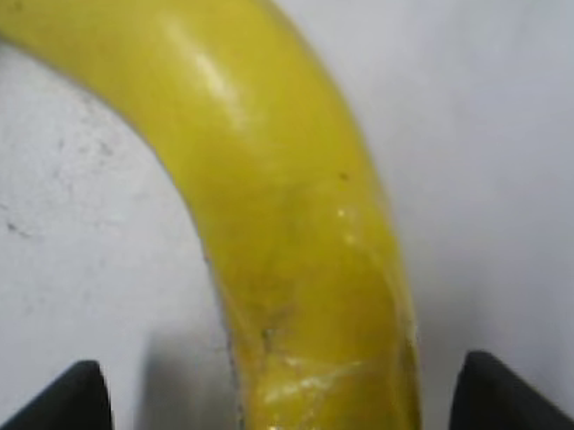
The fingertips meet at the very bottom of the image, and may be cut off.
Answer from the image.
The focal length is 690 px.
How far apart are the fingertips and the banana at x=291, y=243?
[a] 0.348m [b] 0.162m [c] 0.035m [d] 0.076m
[c]
